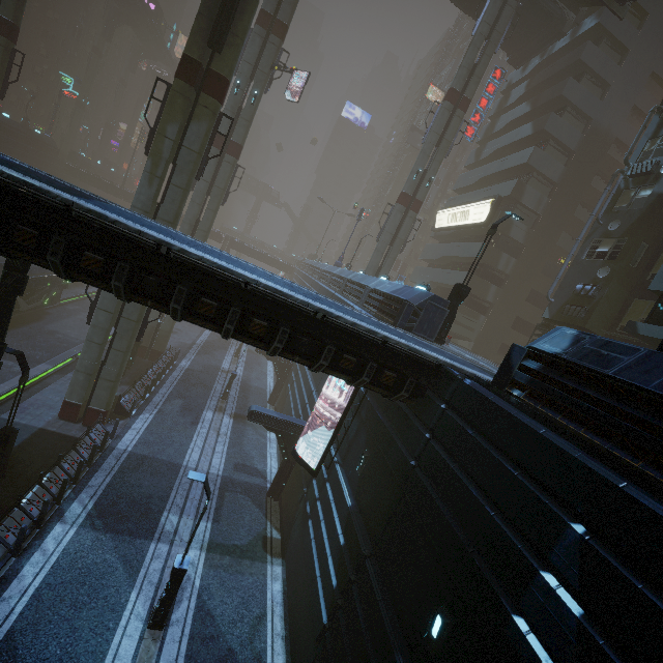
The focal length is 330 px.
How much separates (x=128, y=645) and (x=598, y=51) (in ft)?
157

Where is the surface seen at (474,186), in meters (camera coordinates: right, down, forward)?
(16.08, -16.20, 37.16)

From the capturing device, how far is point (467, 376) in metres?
9.30

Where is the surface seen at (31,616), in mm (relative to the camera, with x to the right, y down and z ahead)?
(-8997, 8562, 9945)

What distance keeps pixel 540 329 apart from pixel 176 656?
24.8 meters

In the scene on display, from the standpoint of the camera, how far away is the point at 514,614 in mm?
5539

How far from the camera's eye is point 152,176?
15.9m

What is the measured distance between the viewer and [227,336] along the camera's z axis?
28.8ft

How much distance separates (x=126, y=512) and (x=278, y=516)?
24.1 feet

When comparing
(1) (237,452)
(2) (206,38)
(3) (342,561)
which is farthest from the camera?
(1) (237,452)

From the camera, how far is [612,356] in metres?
6.39

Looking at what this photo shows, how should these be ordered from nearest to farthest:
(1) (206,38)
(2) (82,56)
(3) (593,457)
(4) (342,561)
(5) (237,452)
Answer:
(3) (593,457) < (4) (342,561) < (1) (206,38) < (5) (237,452) < (2) (82,56)

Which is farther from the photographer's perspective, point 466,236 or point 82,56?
point 82,56

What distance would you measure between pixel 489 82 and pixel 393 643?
49.9 m

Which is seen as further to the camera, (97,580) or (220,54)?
(220,54)

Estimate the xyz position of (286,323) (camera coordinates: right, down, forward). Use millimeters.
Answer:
(-1254, -216, 9227)

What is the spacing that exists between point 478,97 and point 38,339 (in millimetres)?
66499

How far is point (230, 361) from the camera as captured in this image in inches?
1444

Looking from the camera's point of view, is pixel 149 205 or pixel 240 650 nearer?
pixel 240 650

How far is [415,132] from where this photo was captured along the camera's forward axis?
5678 centimetres

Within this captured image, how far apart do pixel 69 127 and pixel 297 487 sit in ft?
240

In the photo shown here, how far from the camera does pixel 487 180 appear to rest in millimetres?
35531

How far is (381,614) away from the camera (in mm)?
8266
